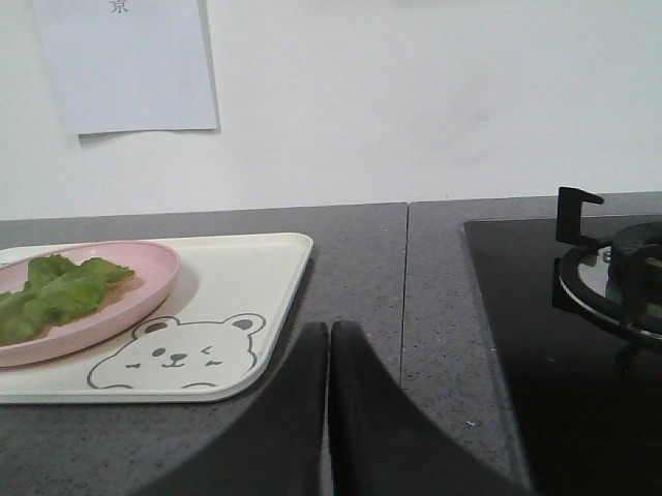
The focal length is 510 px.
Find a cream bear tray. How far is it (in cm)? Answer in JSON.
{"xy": [254, 274], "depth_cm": 48.8}
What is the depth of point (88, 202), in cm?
74.7
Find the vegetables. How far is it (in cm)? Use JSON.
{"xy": [58, 293], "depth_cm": 42.8}
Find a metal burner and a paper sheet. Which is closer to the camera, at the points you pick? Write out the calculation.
Metal burner: at (617, 274), depth ≈ 38.8 cm
Paper sheet: at (128, 62), depth ≈ 66.1 cm
Comparison: 38.8 < 66.1
Closer: metal burner
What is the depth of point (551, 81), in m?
0.605
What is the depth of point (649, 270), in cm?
34.6
